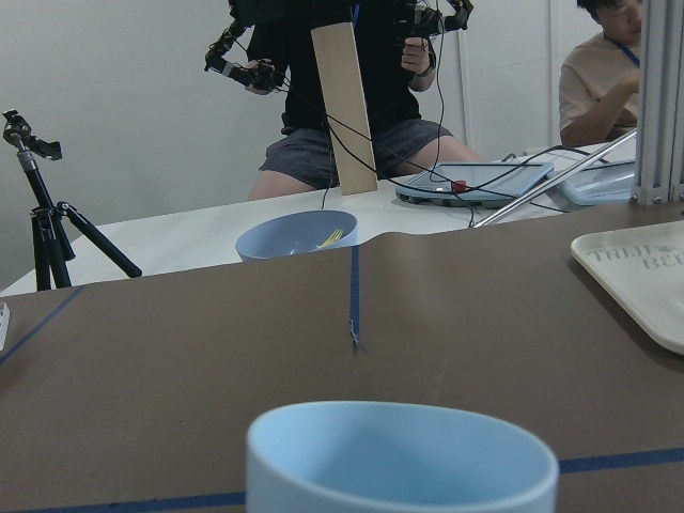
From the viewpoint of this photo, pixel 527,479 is 17 centimeters away.
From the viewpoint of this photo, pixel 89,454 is 39 centimeters away.
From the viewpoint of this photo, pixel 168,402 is 43 centimeters away.
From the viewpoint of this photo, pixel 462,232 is 66 centimeters away.
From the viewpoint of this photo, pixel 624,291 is 46 centimeters away.
